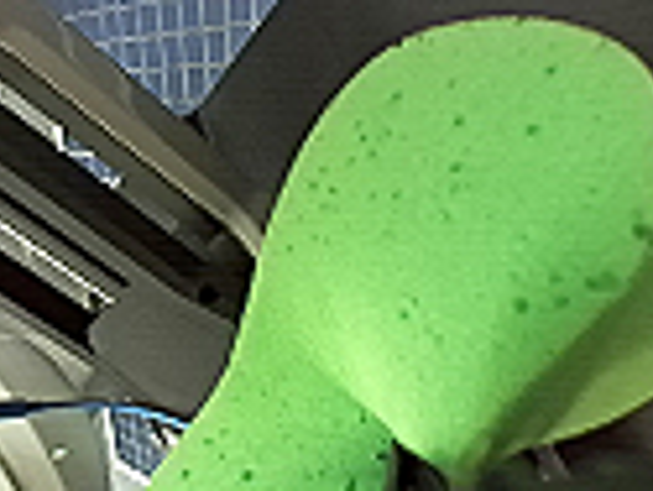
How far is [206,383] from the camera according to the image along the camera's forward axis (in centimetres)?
23.9

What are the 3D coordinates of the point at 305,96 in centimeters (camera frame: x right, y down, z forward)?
(-1.6, -11.9, 36.6)

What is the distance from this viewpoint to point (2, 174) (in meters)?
0.187

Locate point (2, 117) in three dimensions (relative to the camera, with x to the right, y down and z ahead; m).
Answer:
(-0.131, -0.052, 0.193)

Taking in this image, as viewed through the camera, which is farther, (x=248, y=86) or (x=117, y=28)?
(x=117, y=28)

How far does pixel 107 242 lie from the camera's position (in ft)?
0.637

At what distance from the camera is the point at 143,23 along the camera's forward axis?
2.714 feet

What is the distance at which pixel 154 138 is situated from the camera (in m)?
0.217

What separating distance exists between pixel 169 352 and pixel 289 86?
0.241 metres

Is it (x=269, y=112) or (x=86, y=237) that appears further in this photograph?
(x=269, y=112)

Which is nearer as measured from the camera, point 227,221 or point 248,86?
point 227,221

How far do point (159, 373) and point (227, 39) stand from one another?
2.039ft

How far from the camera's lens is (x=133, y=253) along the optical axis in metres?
0.198

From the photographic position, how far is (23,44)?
0.195 meters

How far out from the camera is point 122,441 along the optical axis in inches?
45.38

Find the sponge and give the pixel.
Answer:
(477,248)

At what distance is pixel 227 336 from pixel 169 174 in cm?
8.1

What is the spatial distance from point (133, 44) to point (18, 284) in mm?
741
